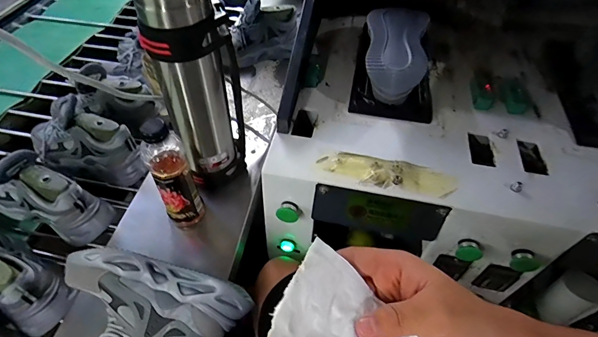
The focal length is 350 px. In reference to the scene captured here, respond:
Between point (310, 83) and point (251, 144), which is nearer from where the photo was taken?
point (310, 83)

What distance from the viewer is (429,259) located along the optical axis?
65.7 centimetres

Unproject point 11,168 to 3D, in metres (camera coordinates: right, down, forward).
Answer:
(-0.523, 0.000, 0.619)

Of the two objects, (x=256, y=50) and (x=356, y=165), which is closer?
(x=356, y=165)

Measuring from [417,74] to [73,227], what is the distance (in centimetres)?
67.1

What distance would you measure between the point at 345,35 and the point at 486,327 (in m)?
0.738

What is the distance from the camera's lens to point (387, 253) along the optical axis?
0.270m

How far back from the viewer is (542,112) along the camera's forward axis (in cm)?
70.7

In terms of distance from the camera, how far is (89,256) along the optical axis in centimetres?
50.3

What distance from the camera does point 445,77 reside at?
74.9cm

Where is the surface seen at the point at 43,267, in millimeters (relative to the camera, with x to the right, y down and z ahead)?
(-431, 166, 574)

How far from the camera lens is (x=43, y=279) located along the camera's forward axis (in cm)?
54.5

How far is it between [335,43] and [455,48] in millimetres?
281

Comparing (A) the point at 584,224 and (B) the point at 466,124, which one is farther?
(B) the point at 466,124

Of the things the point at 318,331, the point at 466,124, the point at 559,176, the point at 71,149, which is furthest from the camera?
the point at 71,149

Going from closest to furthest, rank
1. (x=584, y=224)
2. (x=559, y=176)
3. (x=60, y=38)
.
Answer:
(x=584, y=224) → (x=559, y=176) → (x=60, y=38)

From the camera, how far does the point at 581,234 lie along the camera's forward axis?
0.539 metres

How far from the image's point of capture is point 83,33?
1.191 meters

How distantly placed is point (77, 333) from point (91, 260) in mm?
126

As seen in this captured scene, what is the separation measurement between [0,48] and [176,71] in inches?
38.36

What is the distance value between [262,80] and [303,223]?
47.8cm

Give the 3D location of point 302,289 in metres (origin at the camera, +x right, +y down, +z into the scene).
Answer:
(0.002, 0.078, 0.229)

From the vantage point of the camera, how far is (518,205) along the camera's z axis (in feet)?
1.807
